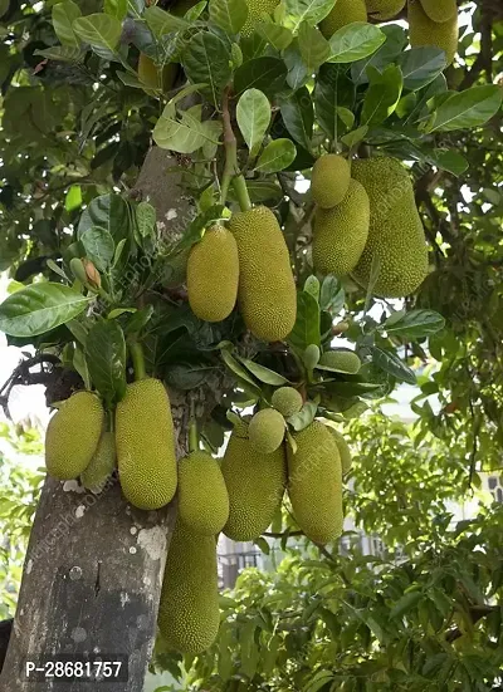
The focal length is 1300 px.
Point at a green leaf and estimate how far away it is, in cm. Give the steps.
Position in the image: (107, 359)
Opposite edges: (103, 320), (111, 405)
Span in pixels = √((111 − 103)² + (405 − 320)²) = 85 px
True span ≈ 14.4 cm
Distance from the camera = focal length × true span / span in pixels = 1300 × 14.4 / 85 = 220.2 cm
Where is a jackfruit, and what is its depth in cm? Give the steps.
Position in the image: (391, 229)
Opposite edges: (382, 157), (399, 297)
Span in pixels = √((399 − 382)² + (297 − 157)²) = 141 px
True span ≈ 27.3 cm
Distance from the camera = focal length × true span / span in pixels = 1300 × 27.3 / 141 = 251.7 cm
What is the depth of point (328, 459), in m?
2.424
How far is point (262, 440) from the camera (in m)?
2.305
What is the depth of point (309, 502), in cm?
238.4
